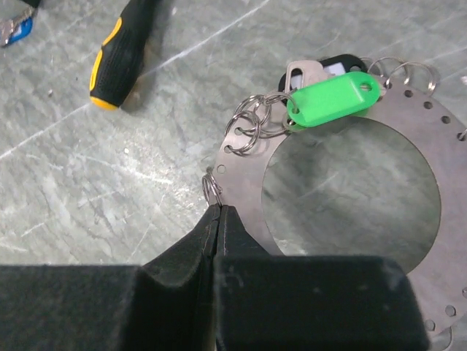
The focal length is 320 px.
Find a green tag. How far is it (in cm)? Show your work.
Location: (346, 94)
Endpoints: (288, 114), (378, 83)
Span in the image = sqrt((378 - 288)**2 + (114 - 83)**2) = 95 px
True span ~ 4.6 cm
Depth = focal length * true span / span in the image = 320 * 4.6 / 95 = 15.5 cm
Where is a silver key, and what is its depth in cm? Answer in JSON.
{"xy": [6, 25], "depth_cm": 29.6}
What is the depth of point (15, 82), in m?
0.288
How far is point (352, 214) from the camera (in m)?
0.180
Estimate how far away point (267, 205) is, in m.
0.198
